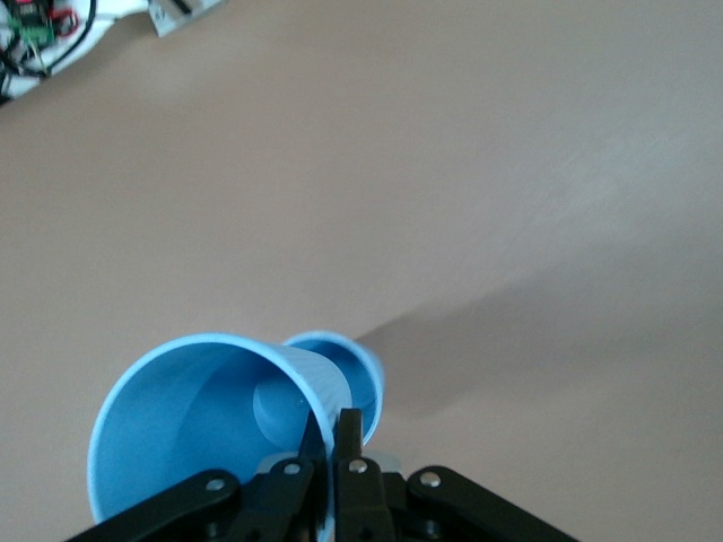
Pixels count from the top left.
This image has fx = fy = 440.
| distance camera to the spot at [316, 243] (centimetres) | 40.0 |
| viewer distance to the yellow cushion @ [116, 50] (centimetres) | yellow cushion not found |
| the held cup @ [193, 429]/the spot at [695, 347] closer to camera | held cup @ [193, 429] |
